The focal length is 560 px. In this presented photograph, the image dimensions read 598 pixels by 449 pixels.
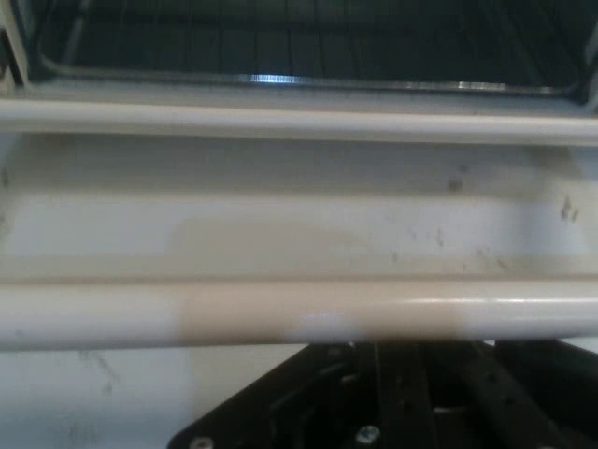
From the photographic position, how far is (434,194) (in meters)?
0.392

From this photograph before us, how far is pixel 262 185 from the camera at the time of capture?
382 mm

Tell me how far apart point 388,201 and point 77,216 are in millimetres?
200

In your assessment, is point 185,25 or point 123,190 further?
point 185,25

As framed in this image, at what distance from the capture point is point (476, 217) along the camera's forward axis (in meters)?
0.382

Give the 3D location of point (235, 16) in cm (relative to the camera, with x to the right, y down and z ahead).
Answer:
(-5.7, -18.4, 50.5)

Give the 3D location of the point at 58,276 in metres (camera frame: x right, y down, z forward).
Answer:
(-0.137, 0.030, 0.323)

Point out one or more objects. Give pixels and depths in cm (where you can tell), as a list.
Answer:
- dark oven rack [281,41]: 48.7 cm
- door glass [304,42]
- handle [299,313]

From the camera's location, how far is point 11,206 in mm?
351

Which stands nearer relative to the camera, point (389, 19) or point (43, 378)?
point (43, 378)

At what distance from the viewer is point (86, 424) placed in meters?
0.273

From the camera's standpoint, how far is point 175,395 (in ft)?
0.938

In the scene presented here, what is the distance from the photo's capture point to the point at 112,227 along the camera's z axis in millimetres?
348

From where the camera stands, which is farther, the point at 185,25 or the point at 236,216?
the point at 185,25

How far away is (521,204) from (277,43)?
0.240 metres

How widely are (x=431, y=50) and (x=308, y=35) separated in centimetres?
10.8

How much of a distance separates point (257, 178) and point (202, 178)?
0.037m

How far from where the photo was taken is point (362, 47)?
49.2cm
